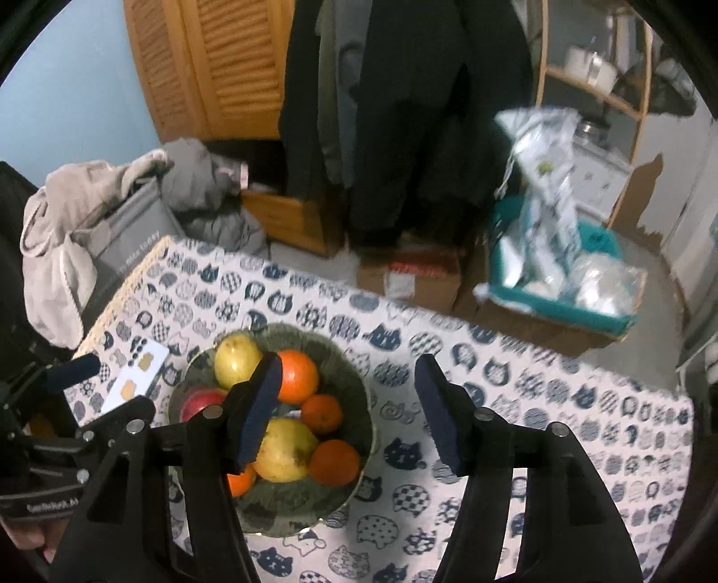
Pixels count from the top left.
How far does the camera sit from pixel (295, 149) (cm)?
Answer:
53.9
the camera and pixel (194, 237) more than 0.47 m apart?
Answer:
yes
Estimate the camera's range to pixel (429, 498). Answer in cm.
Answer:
21.3
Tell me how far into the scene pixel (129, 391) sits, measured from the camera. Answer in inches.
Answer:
12.0
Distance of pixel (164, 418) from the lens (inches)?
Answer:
11.6
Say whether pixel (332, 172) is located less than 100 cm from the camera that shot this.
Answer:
yes
